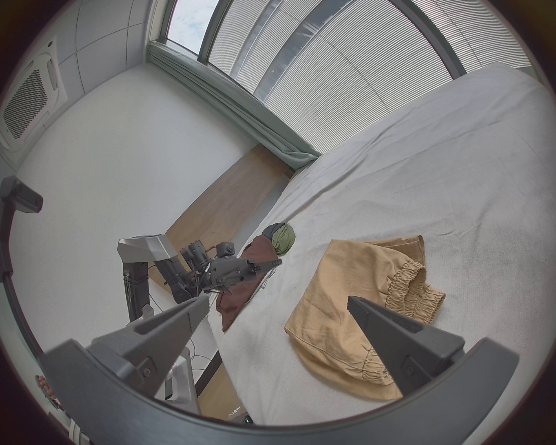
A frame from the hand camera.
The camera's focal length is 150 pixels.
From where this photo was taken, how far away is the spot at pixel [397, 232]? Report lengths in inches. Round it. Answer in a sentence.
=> Along the camera's viewing axis, the spot at pixel [397, 232] is 10 inches out.
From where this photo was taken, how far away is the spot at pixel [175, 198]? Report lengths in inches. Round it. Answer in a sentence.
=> Along the camera's viewing axis, the spot at pixel [175, 198] is 38 inches out.
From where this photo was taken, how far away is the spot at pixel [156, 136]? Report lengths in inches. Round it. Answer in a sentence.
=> Along the camera's viewing axis, the spot at pixel [156, 136] is 37 inches out.
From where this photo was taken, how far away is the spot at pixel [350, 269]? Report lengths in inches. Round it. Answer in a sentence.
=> Along the camera's viewing axis, the spot at pixel [350, 269] is 10 inches out.
